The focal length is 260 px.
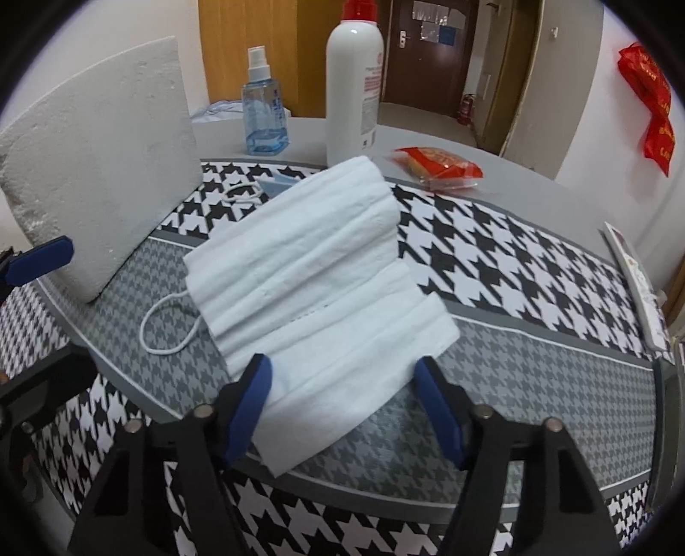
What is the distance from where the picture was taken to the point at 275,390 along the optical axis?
112 millimetres

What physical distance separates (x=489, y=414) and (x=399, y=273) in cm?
9.7

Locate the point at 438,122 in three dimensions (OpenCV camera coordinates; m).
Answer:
(1.131, -1.997, 2.480)

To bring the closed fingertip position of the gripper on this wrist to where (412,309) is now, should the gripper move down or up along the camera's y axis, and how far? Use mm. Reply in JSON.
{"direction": "up", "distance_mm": 27}

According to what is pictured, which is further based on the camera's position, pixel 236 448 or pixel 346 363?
pixel 346 363

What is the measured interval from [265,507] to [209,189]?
25.4cm

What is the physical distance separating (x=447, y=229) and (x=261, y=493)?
0.208 metres

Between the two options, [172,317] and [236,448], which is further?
[172,317]

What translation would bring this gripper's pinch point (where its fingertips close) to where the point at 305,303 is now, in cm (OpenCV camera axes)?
(-2.0, -3.1, 0.1)

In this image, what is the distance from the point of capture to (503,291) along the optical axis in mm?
155

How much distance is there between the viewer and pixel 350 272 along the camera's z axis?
13.8 centimetres

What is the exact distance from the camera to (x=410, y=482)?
0.092 metres

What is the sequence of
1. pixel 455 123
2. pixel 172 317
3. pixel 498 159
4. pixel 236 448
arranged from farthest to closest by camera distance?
1. pixel 455 123
2. pixel 498 159
3. pixel 172 317
4. pixel 236 448

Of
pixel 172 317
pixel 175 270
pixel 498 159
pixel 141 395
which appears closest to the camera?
pixel 141 395

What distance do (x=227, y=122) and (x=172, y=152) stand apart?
0.800ft

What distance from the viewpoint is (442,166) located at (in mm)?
206

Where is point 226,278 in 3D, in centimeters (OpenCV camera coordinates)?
(-5.2, -0.6, 10.9)

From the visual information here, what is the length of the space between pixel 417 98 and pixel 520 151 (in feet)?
7.273

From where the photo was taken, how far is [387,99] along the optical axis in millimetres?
2789

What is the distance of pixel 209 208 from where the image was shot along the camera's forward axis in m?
0.198

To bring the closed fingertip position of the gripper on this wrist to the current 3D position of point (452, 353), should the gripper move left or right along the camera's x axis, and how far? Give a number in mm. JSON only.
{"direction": "right", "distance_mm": 58}

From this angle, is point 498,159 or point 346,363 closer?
point 346,363

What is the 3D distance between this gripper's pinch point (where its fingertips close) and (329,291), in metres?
0.038

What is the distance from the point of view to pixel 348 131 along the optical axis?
0.615ft

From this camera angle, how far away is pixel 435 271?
162mm

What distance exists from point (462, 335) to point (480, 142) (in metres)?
2.824

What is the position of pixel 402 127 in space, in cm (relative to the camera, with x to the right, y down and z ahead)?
(59.7, -164.9, 222.0)
